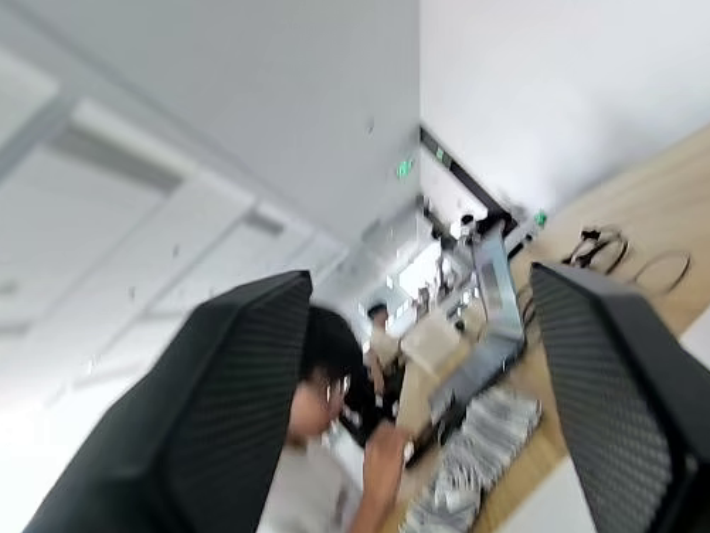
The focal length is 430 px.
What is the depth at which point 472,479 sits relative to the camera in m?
0.567

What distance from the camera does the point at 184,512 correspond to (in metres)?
0.059

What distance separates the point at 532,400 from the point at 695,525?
641 mm

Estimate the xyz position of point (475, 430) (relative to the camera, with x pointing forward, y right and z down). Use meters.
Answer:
(0.676, 0.193, 0.262)

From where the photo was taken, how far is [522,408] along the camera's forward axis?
0.621 metres

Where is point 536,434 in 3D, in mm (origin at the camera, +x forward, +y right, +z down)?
(566, 246, 228)

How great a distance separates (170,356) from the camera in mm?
66

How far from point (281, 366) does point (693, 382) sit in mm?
67

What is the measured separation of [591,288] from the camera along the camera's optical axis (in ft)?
0.233

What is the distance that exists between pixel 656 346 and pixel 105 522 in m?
0.074

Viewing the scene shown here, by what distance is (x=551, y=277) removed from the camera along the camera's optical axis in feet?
0.279

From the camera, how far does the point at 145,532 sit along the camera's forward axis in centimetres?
5.3

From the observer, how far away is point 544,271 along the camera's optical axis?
0.090 meters

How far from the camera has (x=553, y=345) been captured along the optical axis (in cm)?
8.7

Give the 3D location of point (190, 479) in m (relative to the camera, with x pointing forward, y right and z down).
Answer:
(0.060, -0.022, 0.029)
